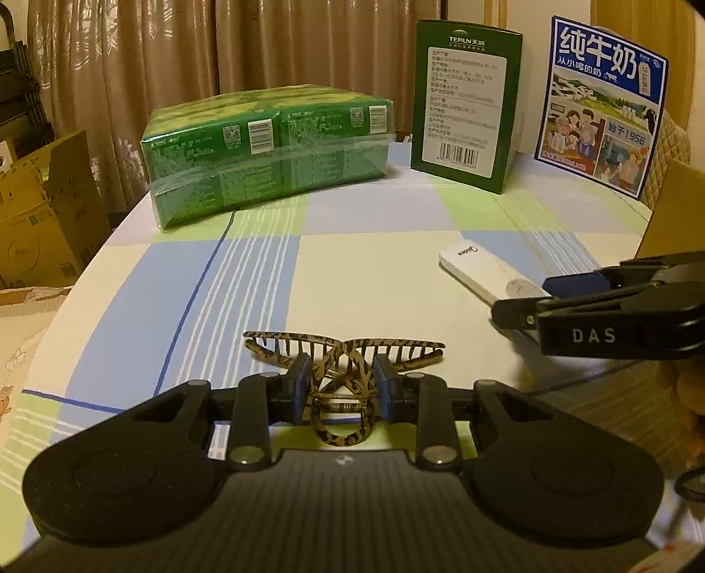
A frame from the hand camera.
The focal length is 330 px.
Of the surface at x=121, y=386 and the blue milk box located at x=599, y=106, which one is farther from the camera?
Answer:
the blue milk box located at x=599, y=106
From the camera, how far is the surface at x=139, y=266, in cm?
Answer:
24.8 cm
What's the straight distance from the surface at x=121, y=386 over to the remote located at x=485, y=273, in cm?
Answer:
25.3 cm
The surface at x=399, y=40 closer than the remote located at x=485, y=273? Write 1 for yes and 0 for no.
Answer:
0
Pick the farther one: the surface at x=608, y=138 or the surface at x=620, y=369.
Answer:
the surface at x=608, y=138
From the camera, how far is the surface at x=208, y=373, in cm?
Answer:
17.3 cm
